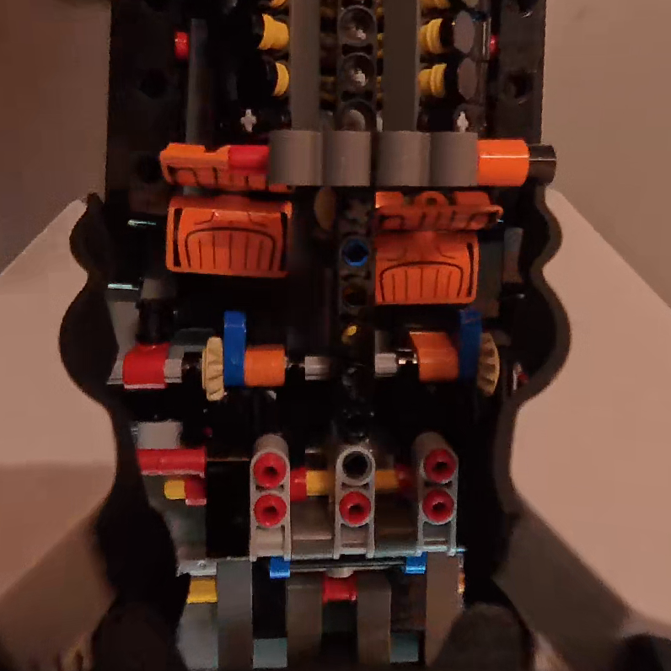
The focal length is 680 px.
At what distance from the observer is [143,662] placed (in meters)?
0.059

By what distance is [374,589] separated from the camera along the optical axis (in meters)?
0.149

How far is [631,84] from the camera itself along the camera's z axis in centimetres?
15.3

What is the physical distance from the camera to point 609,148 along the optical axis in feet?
0.510

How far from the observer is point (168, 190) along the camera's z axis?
0.424 feet

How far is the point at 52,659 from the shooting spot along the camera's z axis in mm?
71

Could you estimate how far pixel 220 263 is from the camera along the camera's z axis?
0.422ft

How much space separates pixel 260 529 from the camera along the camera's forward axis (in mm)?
132
